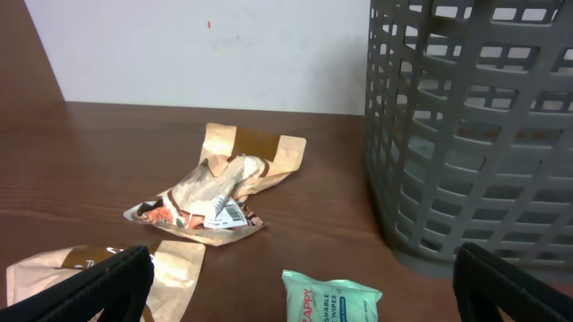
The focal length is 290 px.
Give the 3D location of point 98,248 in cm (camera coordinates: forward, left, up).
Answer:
(27.0, 18.0, -8.1)

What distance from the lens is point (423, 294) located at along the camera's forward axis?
0.265m

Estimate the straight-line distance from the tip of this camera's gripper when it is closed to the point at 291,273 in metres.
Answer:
0.178

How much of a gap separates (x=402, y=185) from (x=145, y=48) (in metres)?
0.559

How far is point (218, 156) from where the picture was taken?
410 millimetres

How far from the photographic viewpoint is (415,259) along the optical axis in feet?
0.912

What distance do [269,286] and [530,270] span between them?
0.758 ft

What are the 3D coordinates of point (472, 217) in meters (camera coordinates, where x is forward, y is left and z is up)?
(0.215, -0.136, -0.042)

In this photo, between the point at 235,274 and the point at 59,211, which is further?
the point at 59,211

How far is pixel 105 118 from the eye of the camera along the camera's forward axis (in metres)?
0.573

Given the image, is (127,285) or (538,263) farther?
(538,263)

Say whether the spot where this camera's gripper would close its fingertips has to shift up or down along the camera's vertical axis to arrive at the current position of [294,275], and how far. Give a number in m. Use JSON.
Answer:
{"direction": "down", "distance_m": 0.068}

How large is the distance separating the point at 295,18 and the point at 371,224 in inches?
15.23

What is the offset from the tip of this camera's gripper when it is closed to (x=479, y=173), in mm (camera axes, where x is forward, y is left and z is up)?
(89, -122, 26)

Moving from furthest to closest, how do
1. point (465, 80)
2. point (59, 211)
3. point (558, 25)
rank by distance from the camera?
point (59, 211)
point (465, 80)
point (558, 25)

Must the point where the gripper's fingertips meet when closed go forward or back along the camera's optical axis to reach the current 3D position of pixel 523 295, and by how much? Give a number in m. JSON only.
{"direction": "back", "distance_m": 0.033}

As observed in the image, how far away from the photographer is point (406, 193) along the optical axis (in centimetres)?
25.1

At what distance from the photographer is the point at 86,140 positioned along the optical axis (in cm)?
49.8

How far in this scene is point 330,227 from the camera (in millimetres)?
336

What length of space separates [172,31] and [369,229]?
0.503m

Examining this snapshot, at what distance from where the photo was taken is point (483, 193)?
19.5 cm

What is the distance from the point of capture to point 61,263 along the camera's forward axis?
248mm

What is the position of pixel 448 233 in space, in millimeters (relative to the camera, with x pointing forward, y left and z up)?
(240, -132, -60)

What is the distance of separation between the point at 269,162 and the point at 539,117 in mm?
289

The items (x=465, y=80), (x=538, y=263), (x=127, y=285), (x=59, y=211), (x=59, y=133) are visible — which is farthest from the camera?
(x=59, y=133)

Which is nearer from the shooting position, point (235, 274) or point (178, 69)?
point (235, 274)

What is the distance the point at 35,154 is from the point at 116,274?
519 millimetres
